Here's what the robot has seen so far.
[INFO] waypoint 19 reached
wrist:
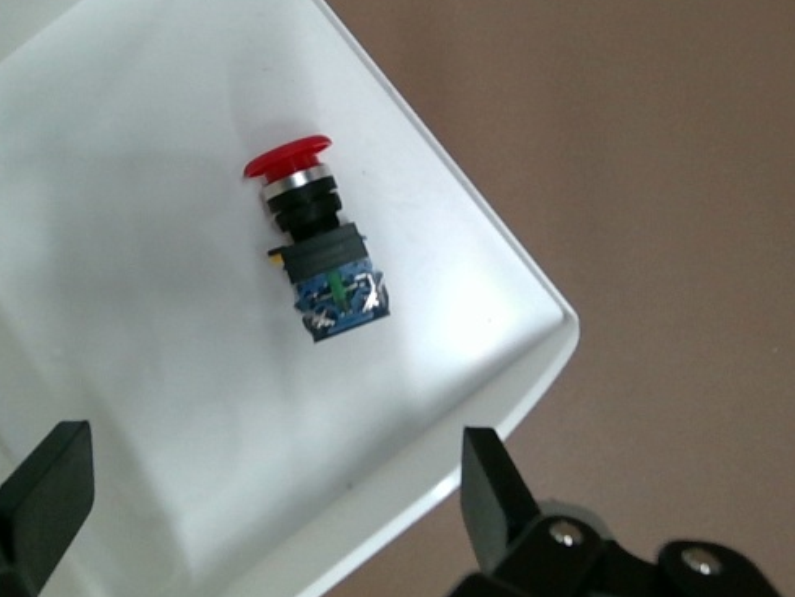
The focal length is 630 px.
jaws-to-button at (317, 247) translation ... right: 0.9 cm, up: 3.6 cm, forward: 8.9 cm
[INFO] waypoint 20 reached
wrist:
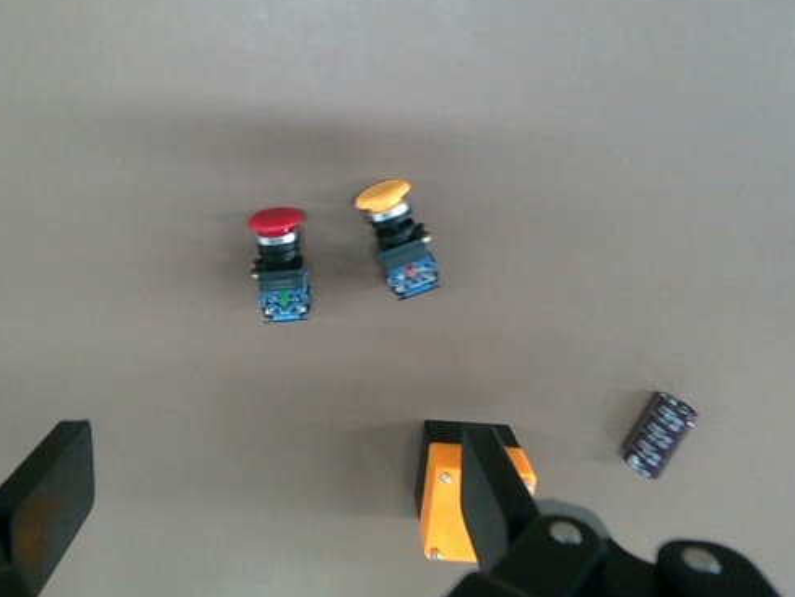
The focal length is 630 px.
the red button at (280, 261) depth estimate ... 44.5 cm
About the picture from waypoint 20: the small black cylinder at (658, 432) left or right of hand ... right
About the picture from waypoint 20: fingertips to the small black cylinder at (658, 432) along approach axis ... 30.1 cm
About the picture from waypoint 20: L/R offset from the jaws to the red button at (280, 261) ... left: 1.7 cm
